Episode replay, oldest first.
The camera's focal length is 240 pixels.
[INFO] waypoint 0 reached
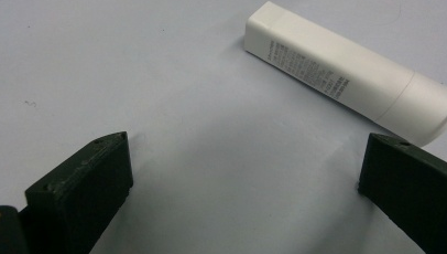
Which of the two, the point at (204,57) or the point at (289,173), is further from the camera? the point at (204,57)
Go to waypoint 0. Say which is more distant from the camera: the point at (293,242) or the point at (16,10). the point at (16,10)
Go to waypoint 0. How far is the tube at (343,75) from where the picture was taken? approx. 0.097 m
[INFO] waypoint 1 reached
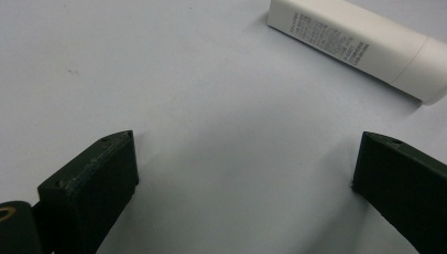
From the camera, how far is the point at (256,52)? approx. 0.130 m
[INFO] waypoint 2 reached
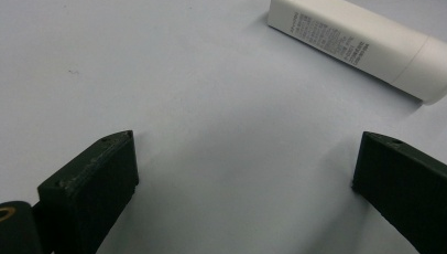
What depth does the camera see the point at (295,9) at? approx. 0.118 m
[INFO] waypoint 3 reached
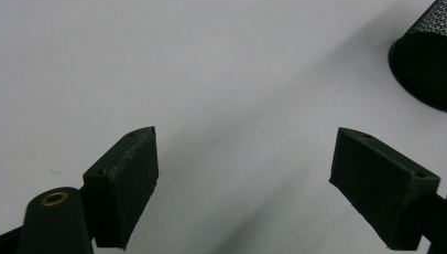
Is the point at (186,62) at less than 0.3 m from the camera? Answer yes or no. yes
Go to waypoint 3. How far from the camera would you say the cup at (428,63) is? approx. 0.176 m
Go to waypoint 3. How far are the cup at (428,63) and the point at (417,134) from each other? approx. 0.054 m
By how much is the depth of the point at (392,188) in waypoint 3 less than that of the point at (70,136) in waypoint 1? 0.040 m
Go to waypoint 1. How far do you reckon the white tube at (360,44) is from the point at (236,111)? approx. 0.065 m
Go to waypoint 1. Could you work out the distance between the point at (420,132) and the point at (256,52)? approx. 0.087 m
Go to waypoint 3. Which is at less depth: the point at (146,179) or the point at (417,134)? the point at (146,179)
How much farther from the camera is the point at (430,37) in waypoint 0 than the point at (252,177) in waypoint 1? 0.031 m
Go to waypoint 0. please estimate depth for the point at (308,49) approx. 0.101 m
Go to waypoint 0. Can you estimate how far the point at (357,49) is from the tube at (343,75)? approx. 0.014 m
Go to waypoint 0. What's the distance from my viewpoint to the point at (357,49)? approx. 0.099 m
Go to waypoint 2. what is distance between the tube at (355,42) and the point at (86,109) approx. 0.132 m
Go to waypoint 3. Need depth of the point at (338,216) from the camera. approx. 0.143 m
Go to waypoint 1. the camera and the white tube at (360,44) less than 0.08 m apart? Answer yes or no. no
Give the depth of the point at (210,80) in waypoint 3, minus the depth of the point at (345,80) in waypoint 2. 0.060 m
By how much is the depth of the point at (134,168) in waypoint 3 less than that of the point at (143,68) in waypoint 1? 0.048 m
